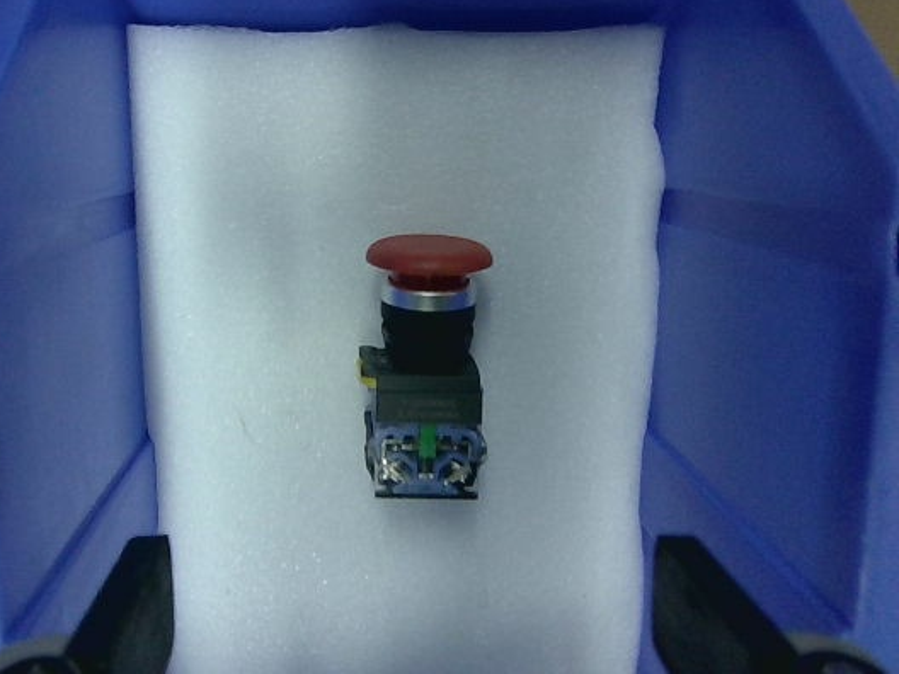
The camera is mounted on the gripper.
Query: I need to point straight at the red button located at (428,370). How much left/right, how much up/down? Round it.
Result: To point right at the red button located at (428,370), I need to shift 1 centimeter right and 2 centimeters up.
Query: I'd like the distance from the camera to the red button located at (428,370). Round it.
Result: Measured from the camera, the red button located at (428,370) is 24 centimeters away.
